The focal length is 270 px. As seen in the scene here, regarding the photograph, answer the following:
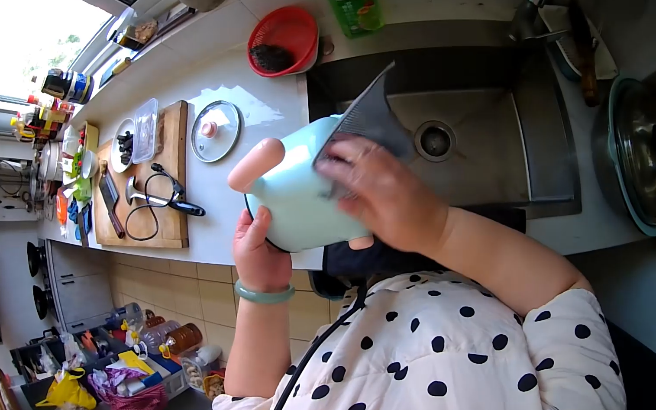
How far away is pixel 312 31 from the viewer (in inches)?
17.70

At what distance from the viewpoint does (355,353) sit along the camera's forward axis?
0.26 metres

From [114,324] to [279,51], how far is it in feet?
8.13

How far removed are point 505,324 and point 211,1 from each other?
0.75m

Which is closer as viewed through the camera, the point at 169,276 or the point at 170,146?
the point at 170,146

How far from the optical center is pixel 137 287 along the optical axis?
1815mm

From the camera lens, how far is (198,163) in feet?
2.02

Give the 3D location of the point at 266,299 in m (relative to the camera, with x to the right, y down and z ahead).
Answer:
(-0.073, 0.113, 0.297)

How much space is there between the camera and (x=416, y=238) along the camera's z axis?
237 mm

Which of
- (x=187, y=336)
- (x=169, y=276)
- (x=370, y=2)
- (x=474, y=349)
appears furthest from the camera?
(x=169, y=276)

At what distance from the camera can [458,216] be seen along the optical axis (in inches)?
9.46

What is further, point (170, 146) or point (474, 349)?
point (170, 146)

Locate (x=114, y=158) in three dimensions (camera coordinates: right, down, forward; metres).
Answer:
(-0.718, -0.160, 0.677)

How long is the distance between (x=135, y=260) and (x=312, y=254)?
2.04 meters

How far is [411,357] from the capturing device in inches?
9.12

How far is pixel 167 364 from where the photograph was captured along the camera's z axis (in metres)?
1.37

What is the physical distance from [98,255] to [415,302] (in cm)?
279.4

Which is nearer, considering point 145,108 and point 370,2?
point 370,2

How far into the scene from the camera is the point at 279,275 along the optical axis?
1.037ft

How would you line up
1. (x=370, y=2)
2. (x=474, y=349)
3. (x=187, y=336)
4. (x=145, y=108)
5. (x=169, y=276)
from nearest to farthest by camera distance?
(x=474, y=349)
(x=370, y=2)
(x=145, y=108)
(x=187, y=336)
(x=169, y=276)

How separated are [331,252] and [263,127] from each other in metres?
0.31

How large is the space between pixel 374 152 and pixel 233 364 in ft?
1.04

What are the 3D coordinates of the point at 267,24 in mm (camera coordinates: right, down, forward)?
(-136, -421, 503)
